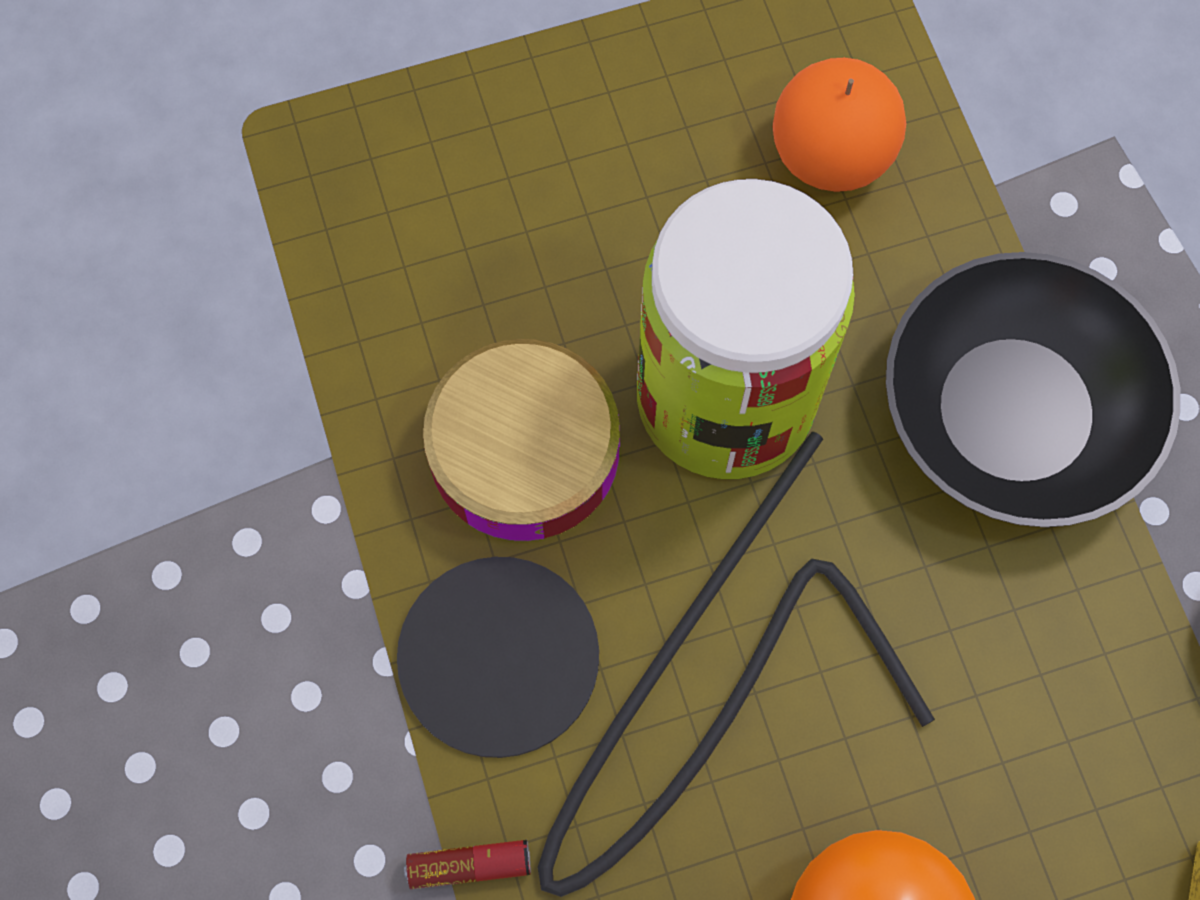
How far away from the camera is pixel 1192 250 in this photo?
150.1cm

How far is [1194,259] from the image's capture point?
1.498m

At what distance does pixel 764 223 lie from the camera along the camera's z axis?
614 millimetres

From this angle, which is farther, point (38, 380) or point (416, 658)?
point (38, 380)

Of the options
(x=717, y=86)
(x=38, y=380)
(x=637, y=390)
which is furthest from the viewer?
(x=38, y=380)

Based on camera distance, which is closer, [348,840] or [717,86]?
[348,840]

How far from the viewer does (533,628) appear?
70.2 cm

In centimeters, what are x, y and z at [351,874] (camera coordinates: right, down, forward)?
(-10.3, 17.6, 67.3)

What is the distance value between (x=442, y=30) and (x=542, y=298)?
896 mm

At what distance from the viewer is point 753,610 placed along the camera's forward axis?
2.325ft

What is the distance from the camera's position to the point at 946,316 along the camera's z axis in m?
0.734

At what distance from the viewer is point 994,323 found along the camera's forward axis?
29.25 inches

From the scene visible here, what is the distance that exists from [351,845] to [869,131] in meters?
0.384

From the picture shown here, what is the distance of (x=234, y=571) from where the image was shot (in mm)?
715

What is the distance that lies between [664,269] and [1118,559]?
0.259m

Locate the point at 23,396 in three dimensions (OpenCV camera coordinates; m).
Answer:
(-0.516, -0.048, 1.456)

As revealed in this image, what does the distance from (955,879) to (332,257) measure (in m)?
0.392
